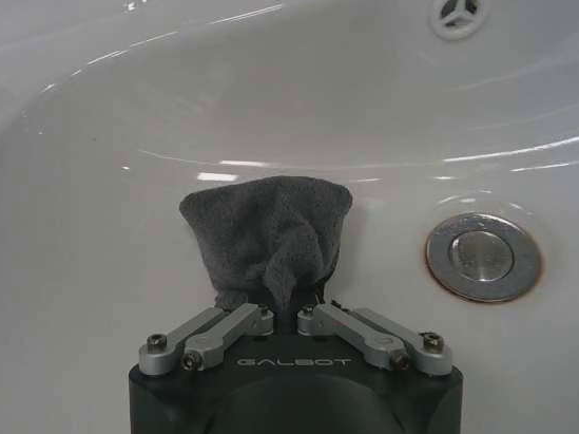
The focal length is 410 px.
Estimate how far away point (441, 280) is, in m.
0.230
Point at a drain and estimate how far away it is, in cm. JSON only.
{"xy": [482, 257], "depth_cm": 22.9}
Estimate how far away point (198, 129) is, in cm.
27.4
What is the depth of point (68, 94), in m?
0.259
